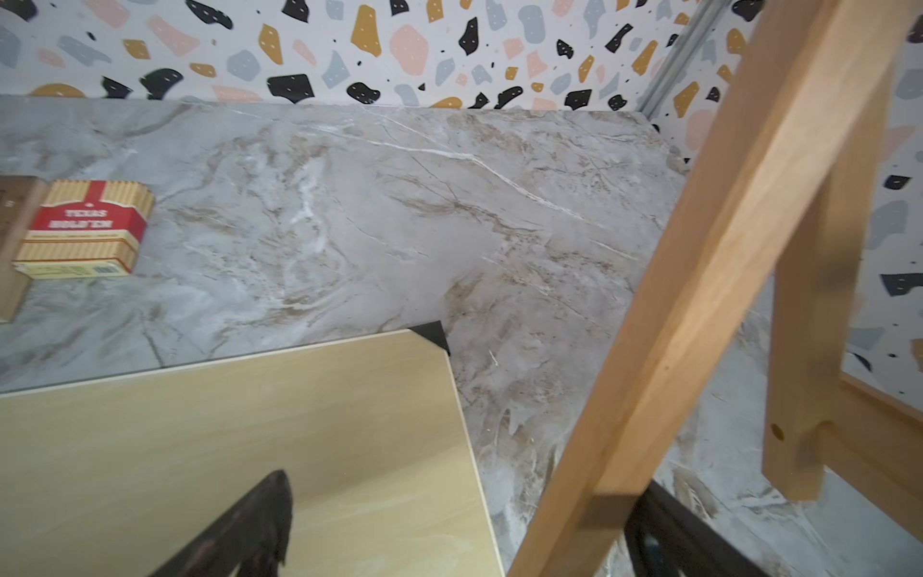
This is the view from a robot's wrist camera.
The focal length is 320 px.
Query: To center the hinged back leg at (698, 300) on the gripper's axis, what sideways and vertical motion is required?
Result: Right 0.044 metres, up 0.062 metres.
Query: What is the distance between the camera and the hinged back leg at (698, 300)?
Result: 0.058 metres.
